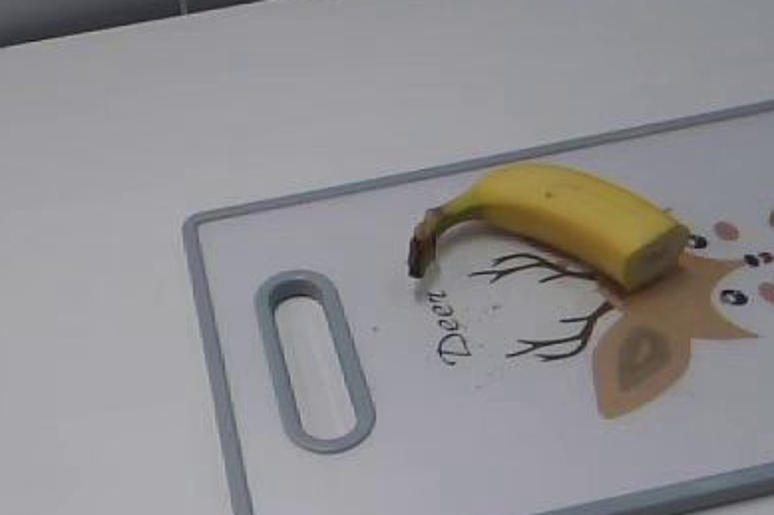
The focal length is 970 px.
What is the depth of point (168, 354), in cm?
45.7
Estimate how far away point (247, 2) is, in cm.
67.9
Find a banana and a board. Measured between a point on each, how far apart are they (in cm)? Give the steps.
Banana: pixel (566, 209), depth ~ 45.3 cm
Board: pixel (486, 434), depth ~ 40.9 cm
Offset across the image ~ 11.2 cm
Depth offset = 45.3 - 40.9 = 4.4 cm
Straight-line distance = sqrt(offset across the image**2 + depth offset**2) = sqrt(11.2**2 + 4.4**2) = 12.0 cm
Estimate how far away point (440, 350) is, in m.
0.441
